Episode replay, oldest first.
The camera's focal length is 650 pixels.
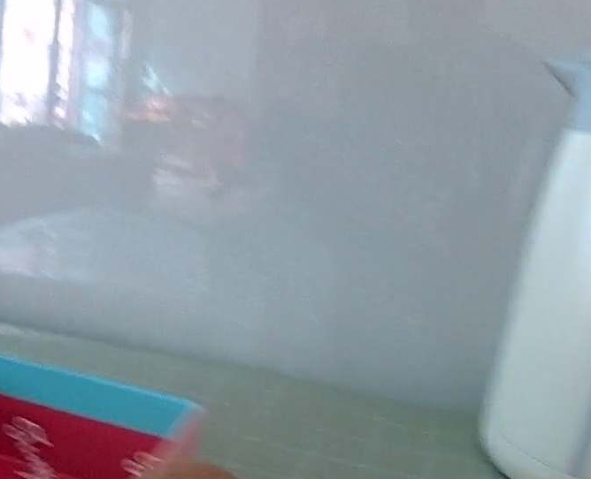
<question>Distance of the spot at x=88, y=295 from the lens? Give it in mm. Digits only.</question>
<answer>534</answer>
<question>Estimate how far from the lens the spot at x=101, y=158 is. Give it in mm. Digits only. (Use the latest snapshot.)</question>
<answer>517</answer>
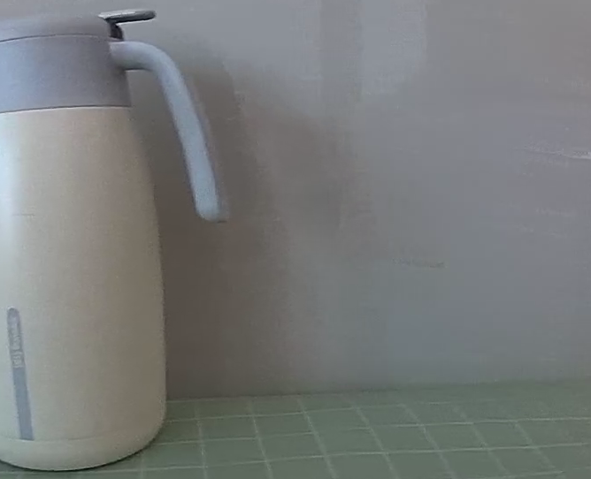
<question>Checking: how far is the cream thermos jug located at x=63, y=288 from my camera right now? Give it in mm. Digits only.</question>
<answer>337</answer>
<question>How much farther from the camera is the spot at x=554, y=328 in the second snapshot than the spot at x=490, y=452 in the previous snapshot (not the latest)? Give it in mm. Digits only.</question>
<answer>154</answer>
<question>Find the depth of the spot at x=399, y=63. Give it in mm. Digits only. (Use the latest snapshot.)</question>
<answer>487</answer>
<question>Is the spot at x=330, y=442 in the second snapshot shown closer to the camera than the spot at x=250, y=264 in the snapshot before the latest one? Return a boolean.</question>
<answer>true</answer>
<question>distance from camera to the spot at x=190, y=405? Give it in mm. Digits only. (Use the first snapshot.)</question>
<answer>276</answer>
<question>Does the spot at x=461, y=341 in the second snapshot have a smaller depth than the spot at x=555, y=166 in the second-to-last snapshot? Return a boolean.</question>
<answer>false</answer>
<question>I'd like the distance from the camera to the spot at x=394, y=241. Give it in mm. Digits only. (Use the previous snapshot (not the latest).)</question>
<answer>478</answer>
